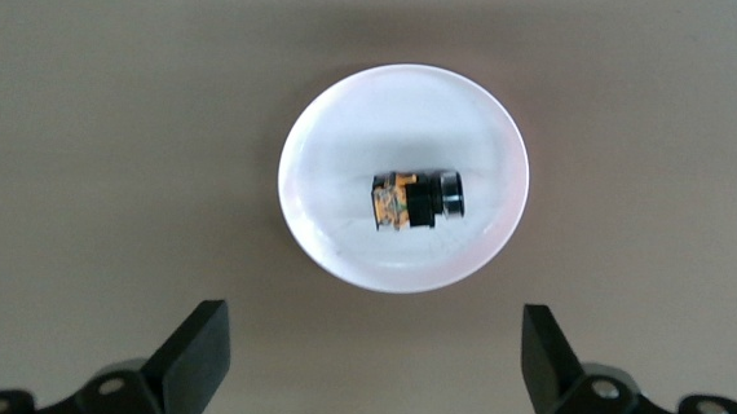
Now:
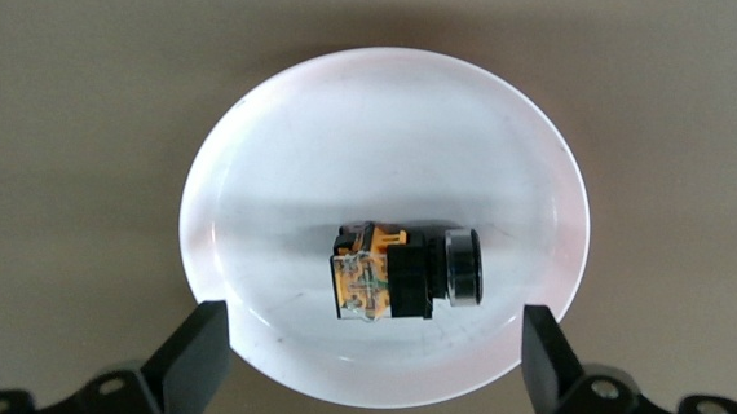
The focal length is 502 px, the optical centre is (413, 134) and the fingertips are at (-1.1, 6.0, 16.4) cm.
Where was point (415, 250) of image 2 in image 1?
[422, 186]
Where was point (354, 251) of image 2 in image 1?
[385, 187]
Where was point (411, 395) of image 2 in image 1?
[424, 282]
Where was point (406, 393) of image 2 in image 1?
[421, 282]
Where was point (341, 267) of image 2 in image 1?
[378, 197]
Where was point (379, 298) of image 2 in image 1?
[402, 215]
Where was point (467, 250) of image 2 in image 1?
[454, 184]
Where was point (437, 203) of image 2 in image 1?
[433, 157]
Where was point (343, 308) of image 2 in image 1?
[380, 224]
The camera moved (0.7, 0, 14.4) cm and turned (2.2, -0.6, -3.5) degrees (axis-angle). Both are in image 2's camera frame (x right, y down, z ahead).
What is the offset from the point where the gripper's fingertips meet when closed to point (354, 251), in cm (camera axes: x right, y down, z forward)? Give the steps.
Match in image 1: (385, 187)
Lens distortion: small
Without the rotation = (385, 187) rotated by (-2.2, 0.6, 3.5) degrees = (386, 205)
Parallax in y = 205 - 251 = -46 px
Pixels from centre = 205 - 134 = 71 px
Depth = (focal length × move down - pixels from centre × move ahead) / parallax = (502 × 0 - 71 × 14.4) / (-46) = (0 - 1022.4) / (-46) = -1022.4 / (-46) = 22.2 cm
Right of the camera = (x - centre x) × depth / focal length = (354 - 413) × 22.2 / 502 = -2.6 cm
Down from the camera = (y - centre y) × depth / focal length = (251 - 134) × 22.2 / 502 = 5.2 cm
From the fingertips = (right, down, depth) - fingertips = (-2.6, 5.2, 22.2) - (-1.1, 6.0, 16.4) = (-1.5, -0.8, 5.8) cm
If I closed now, would that point be between the fingertips? no
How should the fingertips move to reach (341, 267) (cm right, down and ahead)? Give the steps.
Match in image 1: (378, 197)
Lens distortion: small
Without the rotation = (378, 197) rotated by (-2.2, 0.6, 3.5) degrees = (379, 215)
Parallax in y = 215 - 267 = -52 px
Pixels from centre = 215 - 134 = 81 px
Depth = (focal length × move down - pixels from centre × move ahead) / parallax = (502 × 0 - 81 × 14.4) / (-52) = (0 - 1166.4) / (-52) = -1166.4 / (-52) = 22.4 cm
Right of the camera = (x - centre x) × depth / focal length = (341 - 413) × 22.4 / 502 = -3.2 cm
Down from the camera = (y - centre y) × depth / focal length = (267 - 134) × 22.4 / 502 = 5.9 cm
From the fingertips = (right, down, depth) - fingertips = (-3.2, 5.9, 22.4) - (-1.1, 6.0, 16.4) = (-2.1, -0.1, 6.0) cm
If I closed now, would that point be between the fingertips? no
